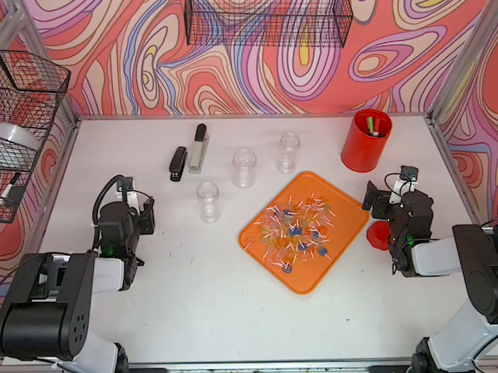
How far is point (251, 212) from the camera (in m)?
1.003
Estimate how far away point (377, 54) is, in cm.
110.6
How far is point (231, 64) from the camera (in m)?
1.129
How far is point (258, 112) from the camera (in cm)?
125.6
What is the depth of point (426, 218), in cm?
73.8
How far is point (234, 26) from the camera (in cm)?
102.8
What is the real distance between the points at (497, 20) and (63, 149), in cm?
127.6
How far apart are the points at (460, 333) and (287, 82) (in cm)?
79.2
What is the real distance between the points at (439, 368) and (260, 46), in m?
0.846
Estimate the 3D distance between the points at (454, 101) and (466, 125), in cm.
10.1
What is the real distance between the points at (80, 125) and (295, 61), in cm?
70.6
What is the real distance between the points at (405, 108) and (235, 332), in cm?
88.9
